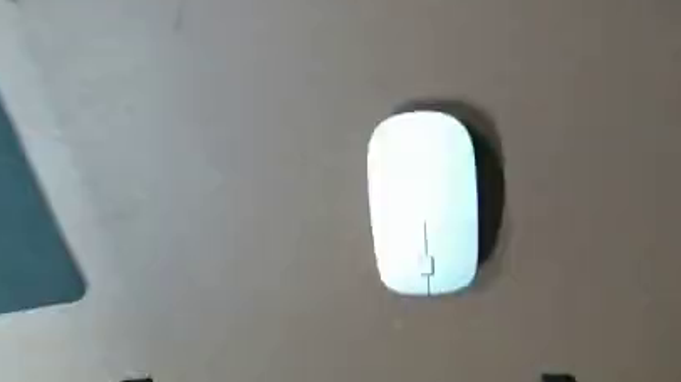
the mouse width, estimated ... 2.4 inches
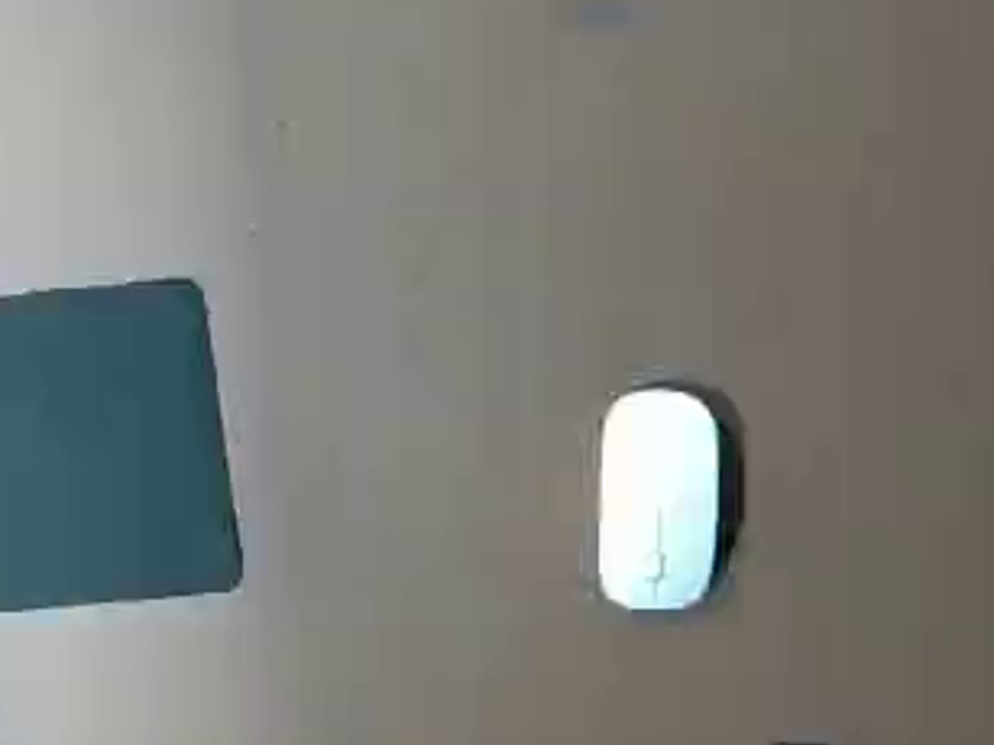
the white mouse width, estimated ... 2.3 inches
